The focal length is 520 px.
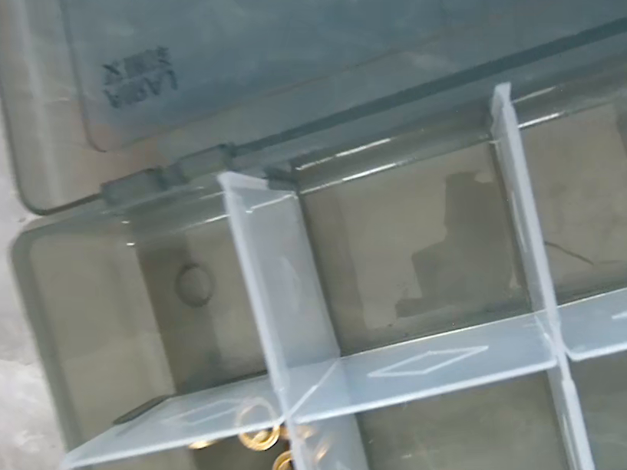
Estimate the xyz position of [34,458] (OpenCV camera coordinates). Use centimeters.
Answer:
(-11.4, 8.9, 23.4)

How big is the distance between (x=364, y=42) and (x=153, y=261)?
0.358 ft

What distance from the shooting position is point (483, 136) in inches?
6.74

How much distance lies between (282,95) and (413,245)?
0.224 feet

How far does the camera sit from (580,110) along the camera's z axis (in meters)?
0.161

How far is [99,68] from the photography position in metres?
0.216

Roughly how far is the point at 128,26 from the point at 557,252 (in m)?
0.173

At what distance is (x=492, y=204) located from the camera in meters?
0.171

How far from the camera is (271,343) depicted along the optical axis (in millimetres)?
137

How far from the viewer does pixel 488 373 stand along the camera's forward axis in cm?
12.2

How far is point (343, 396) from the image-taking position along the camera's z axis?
0.463 feet

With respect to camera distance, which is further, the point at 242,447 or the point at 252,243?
the point at 242,447

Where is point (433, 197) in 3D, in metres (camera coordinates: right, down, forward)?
(0.043, -0.012, 0.177)

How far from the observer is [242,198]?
14.4cm

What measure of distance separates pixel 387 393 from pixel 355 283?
0.059m

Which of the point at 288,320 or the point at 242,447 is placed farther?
the point at 242,447

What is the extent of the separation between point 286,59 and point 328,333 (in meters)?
0.092

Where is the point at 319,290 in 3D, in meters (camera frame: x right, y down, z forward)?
(0.003, 0.019, 0.187)

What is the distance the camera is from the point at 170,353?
0.689ft

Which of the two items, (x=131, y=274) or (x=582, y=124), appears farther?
(x=131, y=274)

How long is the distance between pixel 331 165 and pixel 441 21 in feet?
0.193
